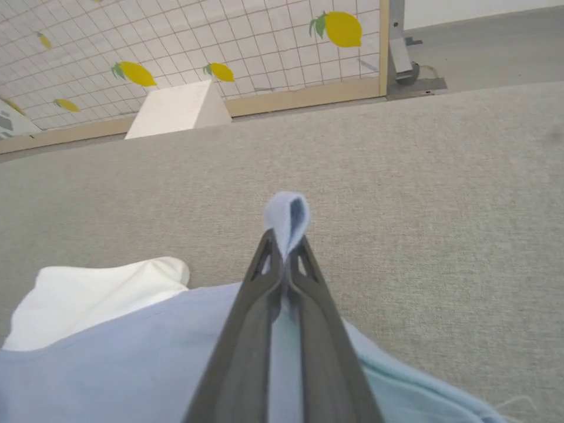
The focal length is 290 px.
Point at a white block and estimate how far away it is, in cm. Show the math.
Location: (178, 108)
Endpoints: (137, 113), (223, 100)
Span in the image = sqrt((223 - 137)^2 + (113 - 100)^2) = 87 px
Real span ≈ 25.0 cm
Depth = focal length * real span / span in the image = 290 * 25.0 / 87 = 83.3 cm
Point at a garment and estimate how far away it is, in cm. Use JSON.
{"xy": [103, 369], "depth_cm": 18.1}
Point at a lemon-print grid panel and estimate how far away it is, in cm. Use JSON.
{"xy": [191, 40], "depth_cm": 72.1}
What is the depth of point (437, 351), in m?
0.157
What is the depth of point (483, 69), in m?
0.733
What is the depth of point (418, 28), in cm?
78.9
